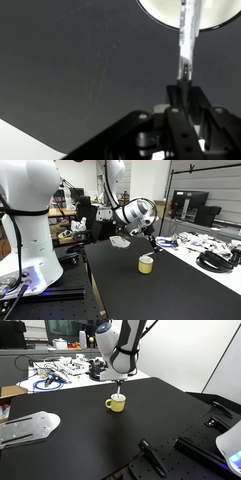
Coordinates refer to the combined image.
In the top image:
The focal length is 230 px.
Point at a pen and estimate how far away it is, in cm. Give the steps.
Pixel: (188, 20)
Endpoints: (180, 20), (200, 21)
Apparent size = √((200 − 180)² + (21 − 20)²) = 20 px
Real size ≈ 1.3 cm
Depth = focal length × real size / apparent size = 230 × 1.3 / 20 = 14.9 cm
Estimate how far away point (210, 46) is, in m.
0.321
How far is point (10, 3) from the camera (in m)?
0.345
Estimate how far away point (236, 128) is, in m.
0.103
